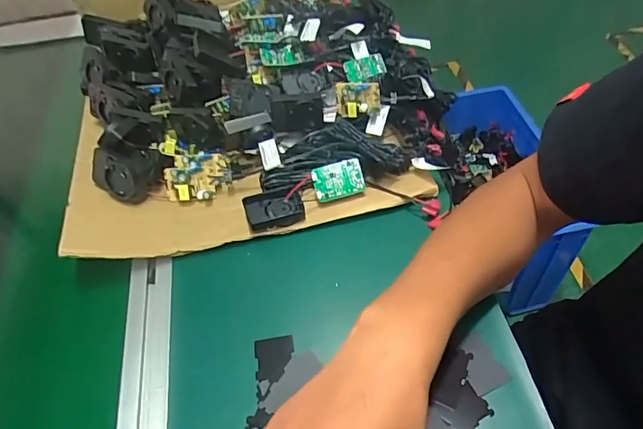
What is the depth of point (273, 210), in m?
0.467
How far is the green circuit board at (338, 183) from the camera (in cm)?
47.9
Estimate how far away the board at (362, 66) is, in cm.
54.1
